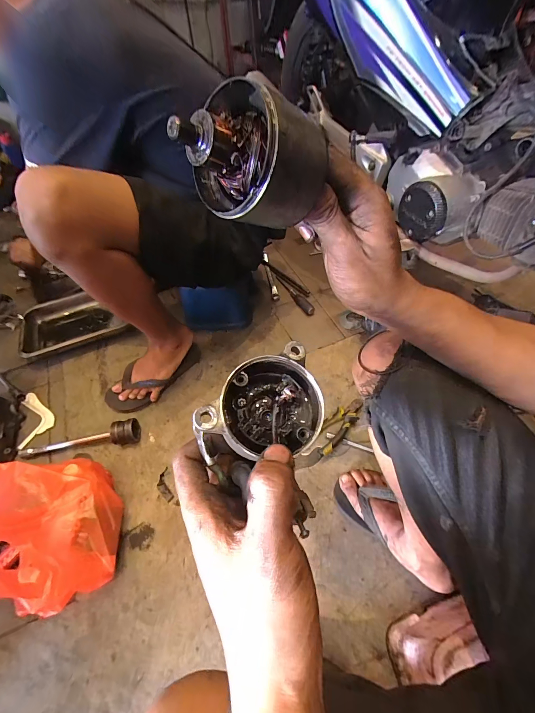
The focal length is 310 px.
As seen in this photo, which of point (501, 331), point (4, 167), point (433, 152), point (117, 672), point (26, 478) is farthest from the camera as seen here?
point (4, 167)

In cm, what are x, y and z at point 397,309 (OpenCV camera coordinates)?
(10.4, -3.8, 25.3)

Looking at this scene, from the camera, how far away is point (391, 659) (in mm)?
502

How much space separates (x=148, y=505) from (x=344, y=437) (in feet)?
1.46

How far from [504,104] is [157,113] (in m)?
0.62

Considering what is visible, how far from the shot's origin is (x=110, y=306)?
58.3 cm

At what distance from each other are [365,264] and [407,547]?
1.640 feet

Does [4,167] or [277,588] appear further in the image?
[4,167]

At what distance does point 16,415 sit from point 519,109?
49.13 inches

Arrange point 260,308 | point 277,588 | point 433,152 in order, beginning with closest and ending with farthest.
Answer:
1. point 277,588
2. point 433,152
3. point 260,308

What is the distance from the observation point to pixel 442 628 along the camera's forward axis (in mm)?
456

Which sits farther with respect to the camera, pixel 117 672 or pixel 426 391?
pixel 117 672

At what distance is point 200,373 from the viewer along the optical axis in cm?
84.7

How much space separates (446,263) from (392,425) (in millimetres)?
584

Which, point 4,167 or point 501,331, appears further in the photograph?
point 4,167

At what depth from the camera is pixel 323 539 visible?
0.61 meters

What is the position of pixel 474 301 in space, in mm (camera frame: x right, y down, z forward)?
(630, -167, 957)

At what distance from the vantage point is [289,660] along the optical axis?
0.447 ft

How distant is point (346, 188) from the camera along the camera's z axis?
20.4 centimetres

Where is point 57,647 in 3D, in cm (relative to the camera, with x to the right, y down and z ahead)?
(-35.2, 48.9, 53.0)

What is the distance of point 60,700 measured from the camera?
49.4 cm

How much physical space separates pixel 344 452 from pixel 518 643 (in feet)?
1.39

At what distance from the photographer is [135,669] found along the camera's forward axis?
511 millimetres
